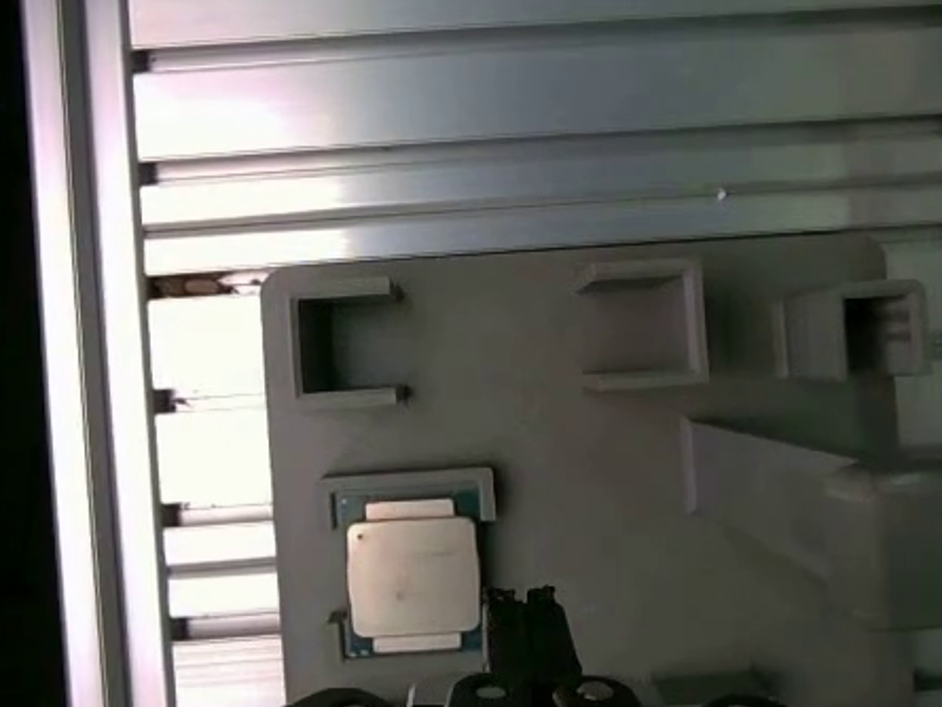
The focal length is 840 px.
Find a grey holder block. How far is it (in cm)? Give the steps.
Position in the image: (830, 327)
Edge pixels: (775, 336), (925, 325)
Size in pixels = √((925 - 775)² + (336 - 325)²) = 150 px
Real size ≈ 4.8 cm
Depth = focal length × real size / size in pixels = 840 × 4.8 / 150 = 26.9 cm
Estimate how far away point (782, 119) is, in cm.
29.7
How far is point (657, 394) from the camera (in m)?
0.288
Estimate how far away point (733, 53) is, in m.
0.297
